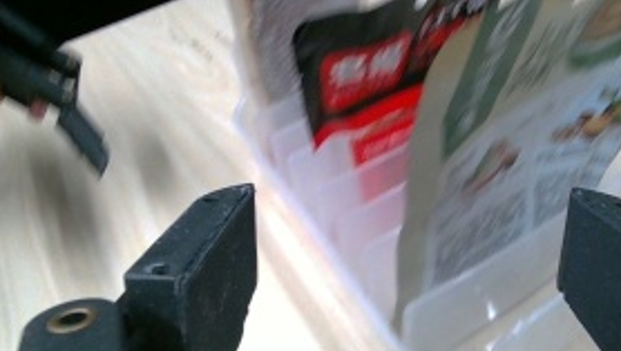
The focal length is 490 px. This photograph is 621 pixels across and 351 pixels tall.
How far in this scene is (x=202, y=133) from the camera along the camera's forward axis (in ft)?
1.27

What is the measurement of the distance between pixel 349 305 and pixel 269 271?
0.05 metres

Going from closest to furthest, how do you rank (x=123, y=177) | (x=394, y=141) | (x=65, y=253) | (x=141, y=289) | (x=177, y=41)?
(x=141, y=289) → (x=394, y=141) → (x=65, y=253) → (x=123, y=177) → (x=177, y=41)

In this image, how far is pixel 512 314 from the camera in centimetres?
23.1

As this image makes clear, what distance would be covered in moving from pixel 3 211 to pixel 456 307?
0.33 meters

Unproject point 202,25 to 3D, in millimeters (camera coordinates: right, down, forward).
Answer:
(-111, -155, 520)

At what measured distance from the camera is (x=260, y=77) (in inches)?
10.77

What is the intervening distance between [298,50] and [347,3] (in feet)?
0.38

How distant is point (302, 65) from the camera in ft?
0.61

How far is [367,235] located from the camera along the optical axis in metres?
0.23

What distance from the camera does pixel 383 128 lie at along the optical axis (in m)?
0.23

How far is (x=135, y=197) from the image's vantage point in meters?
0.35

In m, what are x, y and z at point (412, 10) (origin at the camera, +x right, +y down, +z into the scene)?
(0.041, -0.066, 0.192)

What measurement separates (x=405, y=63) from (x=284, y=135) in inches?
3.30

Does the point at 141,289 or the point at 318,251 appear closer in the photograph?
the point at 141,289

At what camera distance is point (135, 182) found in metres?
0.36

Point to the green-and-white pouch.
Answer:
[546, 137]

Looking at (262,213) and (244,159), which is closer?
(262,213)
